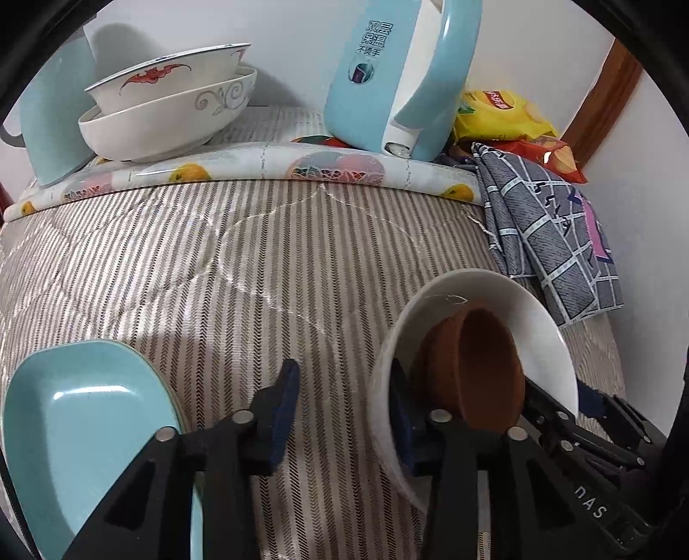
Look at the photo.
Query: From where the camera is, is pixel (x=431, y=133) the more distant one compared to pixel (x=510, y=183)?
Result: Yes.
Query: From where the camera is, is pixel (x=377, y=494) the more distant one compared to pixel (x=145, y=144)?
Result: No.
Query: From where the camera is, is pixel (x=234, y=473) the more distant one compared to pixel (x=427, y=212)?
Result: No.
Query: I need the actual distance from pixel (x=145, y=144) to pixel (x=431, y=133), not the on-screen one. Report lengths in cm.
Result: 26.2cm.
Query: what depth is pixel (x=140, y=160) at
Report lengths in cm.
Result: 15.9cm.
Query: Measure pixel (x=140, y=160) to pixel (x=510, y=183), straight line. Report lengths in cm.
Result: 33.0cm.
